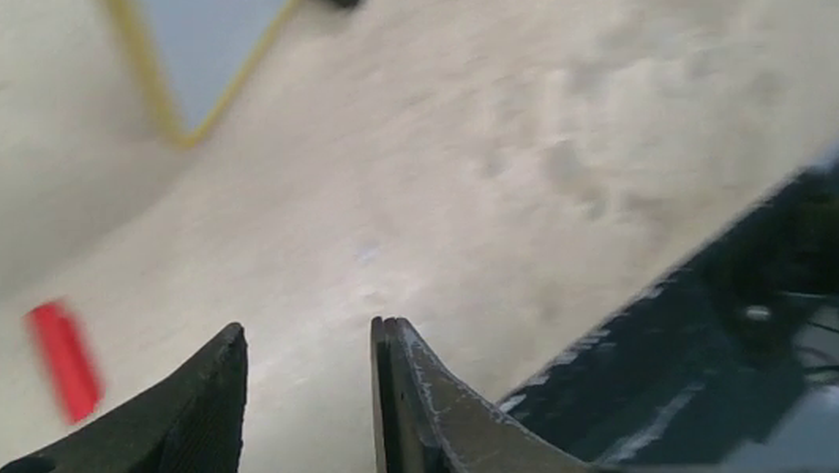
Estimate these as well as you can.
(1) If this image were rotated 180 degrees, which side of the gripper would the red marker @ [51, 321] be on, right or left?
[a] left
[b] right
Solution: b
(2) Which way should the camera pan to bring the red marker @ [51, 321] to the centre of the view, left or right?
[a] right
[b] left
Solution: b
